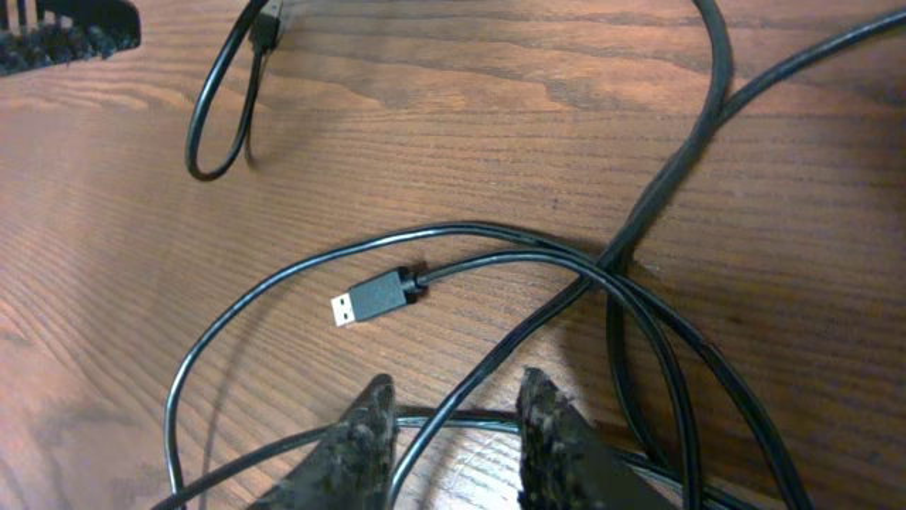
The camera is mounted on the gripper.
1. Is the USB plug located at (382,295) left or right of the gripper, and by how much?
From here, 2.5 centimetres left.
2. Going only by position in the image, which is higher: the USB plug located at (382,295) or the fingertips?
In the image, the USB plug located at (382,295) appears higher than the fingertips.
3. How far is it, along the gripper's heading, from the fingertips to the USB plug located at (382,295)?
Still 7.7 centimetres.
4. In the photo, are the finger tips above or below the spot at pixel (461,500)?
The finger tips appear above the spot at pixel (461,500) in the photo.
